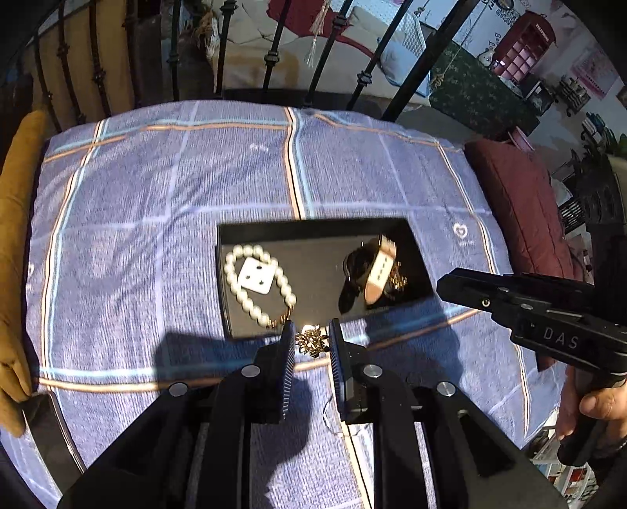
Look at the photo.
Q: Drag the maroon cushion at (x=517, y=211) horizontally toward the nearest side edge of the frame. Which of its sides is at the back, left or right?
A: left
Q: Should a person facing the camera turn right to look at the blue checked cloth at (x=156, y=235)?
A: yes
